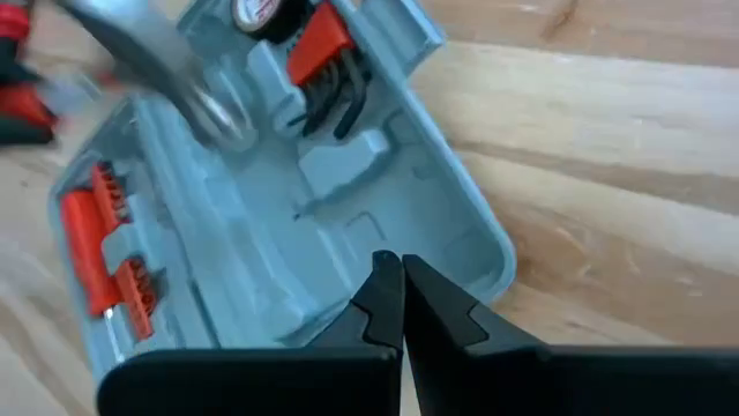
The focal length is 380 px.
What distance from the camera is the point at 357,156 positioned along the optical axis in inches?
6.51

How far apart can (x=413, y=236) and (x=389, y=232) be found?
11 millimetres

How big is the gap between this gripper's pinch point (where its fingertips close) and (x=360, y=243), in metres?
0.065

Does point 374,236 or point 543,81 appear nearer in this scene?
point 543,81

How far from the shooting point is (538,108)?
143mm

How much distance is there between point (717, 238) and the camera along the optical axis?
0.117 m

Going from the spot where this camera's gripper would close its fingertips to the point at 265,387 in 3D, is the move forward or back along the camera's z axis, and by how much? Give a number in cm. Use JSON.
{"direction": "back", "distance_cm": 7.5}

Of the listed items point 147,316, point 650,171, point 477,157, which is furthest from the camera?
point 147,316

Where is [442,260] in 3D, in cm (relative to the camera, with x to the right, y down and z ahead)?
(3.0, 2.1, 15.5)

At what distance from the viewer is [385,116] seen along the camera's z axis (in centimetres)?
16.6

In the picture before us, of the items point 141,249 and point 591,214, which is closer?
point 591,214

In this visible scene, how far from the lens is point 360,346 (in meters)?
0.058

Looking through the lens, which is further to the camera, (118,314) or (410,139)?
(118,314)

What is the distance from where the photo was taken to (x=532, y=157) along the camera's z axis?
143 millimetres

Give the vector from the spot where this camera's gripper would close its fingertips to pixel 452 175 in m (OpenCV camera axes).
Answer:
(0.023, -0.032, 0.045)

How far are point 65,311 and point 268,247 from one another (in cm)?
22.7

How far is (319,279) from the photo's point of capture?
0.179 meters

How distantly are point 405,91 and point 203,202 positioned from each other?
12.5 cm

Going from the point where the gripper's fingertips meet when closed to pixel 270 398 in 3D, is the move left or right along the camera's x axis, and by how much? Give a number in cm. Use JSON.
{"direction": "left", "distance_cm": 2.0}

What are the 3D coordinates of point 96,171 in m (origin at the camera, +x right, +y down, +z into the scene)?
(-0.181, -0.025, 0.246)

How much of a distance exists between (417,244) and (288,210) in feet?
0.226

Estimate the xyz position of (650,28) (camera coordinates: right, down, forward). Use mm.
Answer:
(96, -62, 127)

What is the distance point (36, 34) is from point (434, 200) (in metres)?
0.404

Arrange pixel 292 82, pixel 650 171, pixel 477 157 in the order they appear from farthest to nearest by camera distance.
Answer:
1. pixel 292 82
2. pixel 477 157
3. pixel 650 171

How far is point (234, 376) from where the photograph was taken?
33 mm

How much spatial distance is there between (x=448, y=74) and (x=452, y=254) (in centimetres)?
7.6

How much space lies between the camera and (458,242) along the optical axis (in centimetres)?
15.2
